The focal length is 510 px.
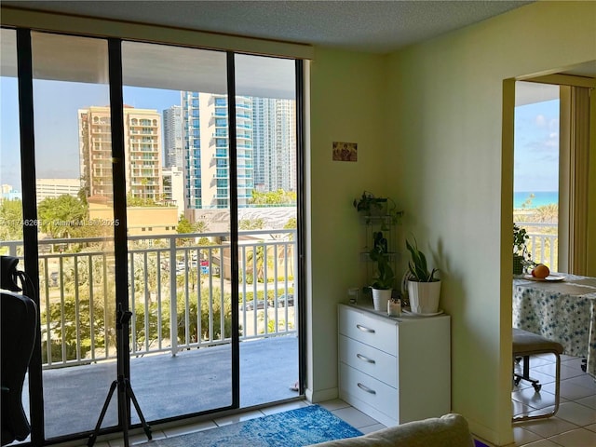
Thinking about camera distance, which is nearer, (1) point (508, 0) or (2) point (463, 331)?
(1) point (508, 0)

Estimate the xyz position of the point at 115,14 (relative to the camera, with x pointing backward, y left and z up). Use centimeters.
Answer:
(-286, 102, 117)

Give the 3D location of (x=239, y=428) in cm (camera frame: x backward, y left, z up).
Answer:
(-323, 37, -130)

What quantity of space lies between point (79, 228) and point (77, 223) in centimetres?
4

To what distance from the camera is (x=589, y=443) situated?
2969mm

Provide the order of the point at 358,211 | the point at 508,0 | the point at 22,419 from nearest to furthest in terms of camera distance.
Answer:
the point at 22,419
the point at 508,0
the point at 358,211

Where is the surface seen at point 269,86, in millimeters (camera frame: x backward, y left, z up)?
(-3961, 220, 1063)

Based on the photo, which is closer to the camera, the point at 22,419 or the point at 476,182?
the point at 22,419

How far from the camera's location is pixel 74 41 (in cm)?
299

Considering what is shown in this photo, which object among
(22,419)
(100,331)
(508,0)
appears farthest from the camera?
(100,331)

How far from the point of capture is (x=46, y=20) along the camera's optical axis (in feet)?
9.19

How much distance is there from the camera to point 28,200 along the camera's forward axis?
2.93 meters

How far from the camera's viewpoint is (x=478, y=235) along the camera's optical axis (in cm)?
311

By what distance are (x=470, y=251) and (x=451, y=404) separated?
1022 millimetres

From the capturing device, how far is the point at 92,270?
10.2 feet

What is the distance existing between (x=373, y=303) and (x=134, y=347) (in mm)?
1692

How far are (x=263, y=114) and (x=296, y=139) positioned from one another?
667 millimetres

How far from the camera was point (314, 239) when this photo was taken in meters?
3.62

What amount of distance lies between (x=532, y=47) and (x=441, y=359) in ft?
6.33

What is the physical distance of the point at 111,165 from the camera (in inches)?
123

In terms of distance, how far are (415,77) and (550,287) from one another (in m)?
1.76

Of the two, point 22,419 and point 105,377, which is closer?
point 22,419

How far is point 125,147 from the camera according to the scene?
3.16m
